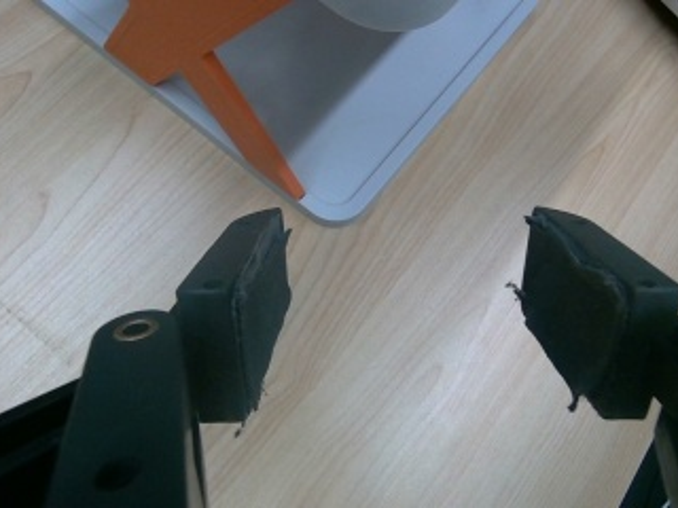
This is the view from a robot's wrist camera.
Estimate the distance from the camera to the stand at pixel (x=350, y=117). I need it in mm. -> 283
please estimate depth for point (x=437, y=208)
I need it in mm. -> 279
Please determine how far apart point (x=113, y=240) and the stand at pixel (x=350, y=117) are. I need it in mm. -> 152
